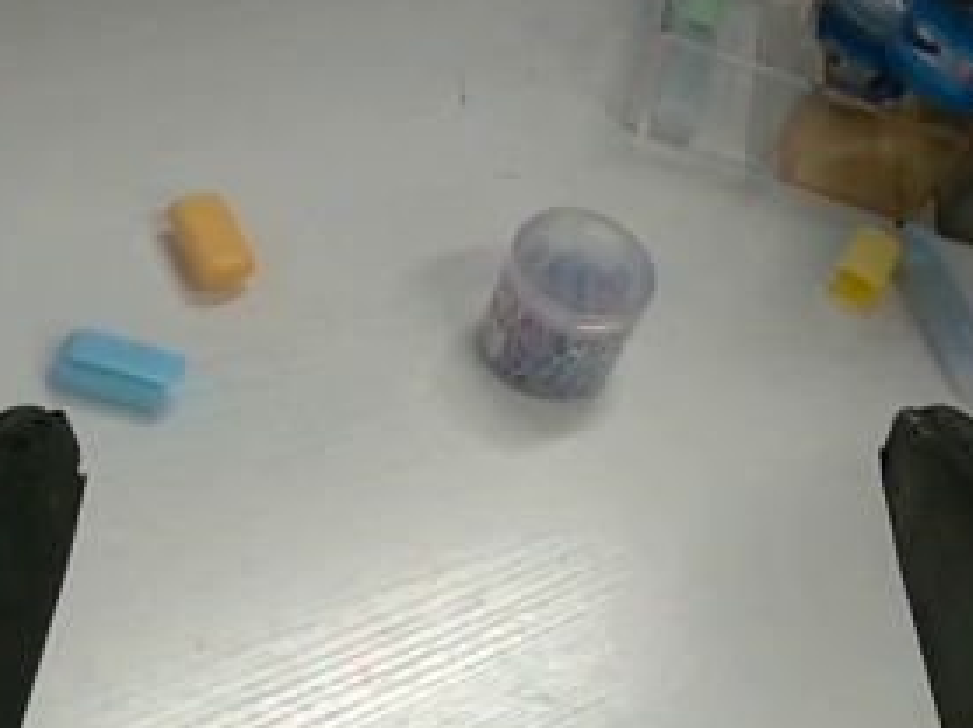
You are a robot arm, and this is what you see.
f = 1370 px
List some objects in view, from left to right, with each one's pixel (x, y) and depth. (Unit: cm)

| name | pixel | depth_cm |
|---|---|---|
| orange block | [211, 246] | 53.2 |
| clear plastic jar | [575, 285] | 52.2 |
| yellow cap | [869, 257] | 63.7 |

